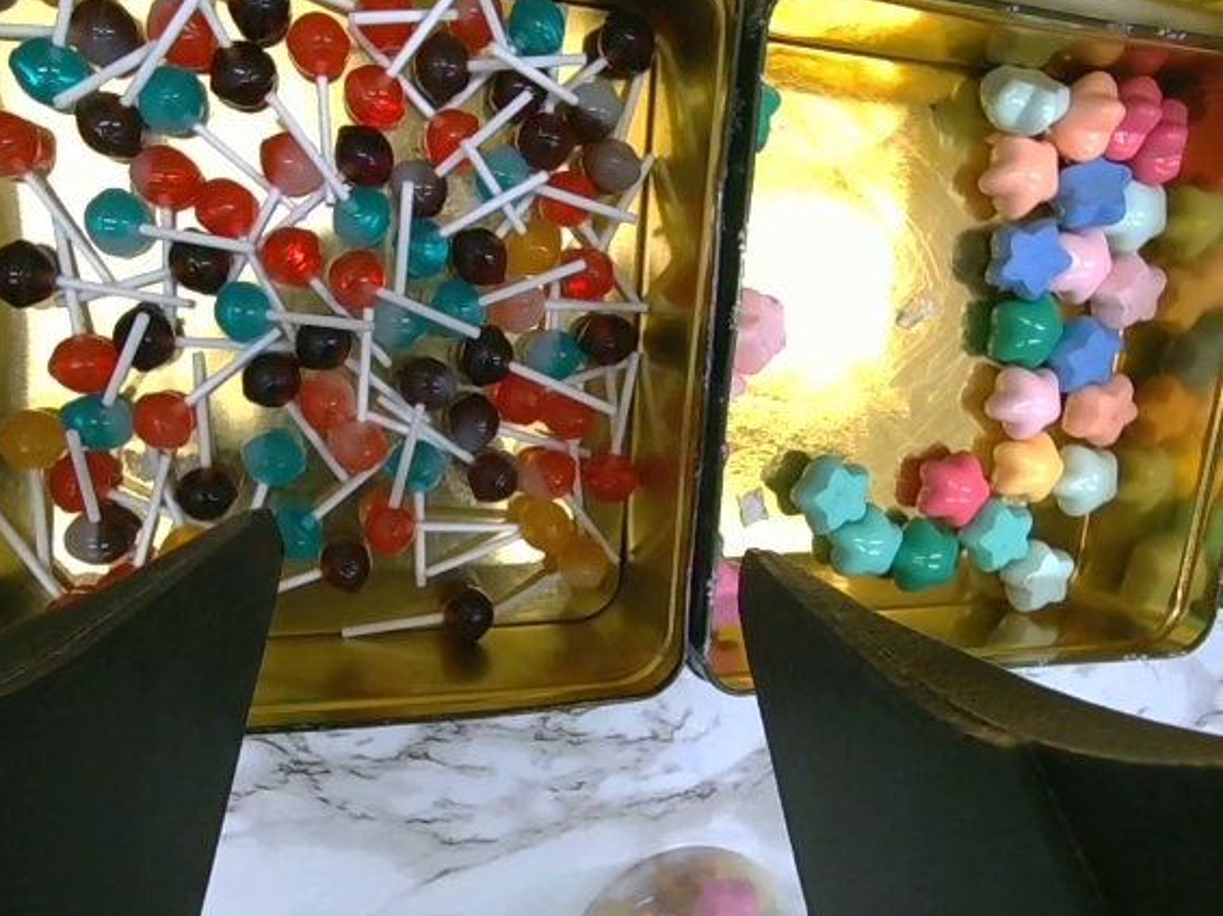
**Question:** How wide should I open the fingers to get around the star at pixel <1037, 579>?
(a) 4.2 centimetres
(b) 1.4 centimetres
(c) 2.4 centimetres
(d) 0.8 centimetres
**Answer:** (c) 2.4 centimetres

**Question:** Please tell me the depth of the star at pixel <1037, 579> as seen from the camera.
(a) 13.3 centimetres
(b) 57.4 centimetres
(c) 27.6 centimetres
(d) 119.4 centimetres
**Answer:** (c) 27.6 centimetres

